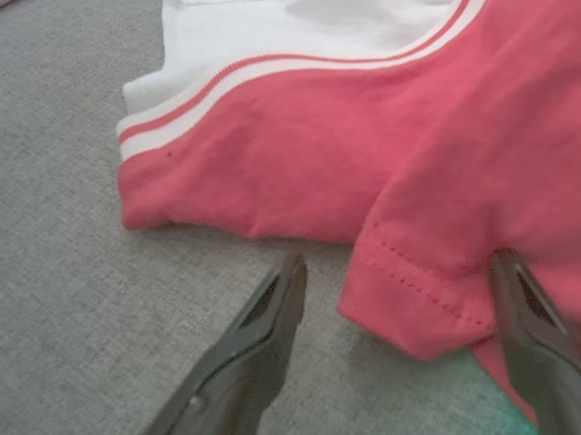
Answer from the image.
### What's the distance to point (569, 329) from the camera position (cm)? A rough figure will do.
7cm

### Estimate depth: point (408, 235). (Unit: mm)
96mm

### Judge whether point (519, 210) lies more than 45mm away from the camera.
yes

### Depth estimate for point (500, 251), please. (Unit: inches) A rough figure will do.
4in

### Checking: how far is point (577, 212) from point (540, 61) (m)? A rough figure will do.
0.03m

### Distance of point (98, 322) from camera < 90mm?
no

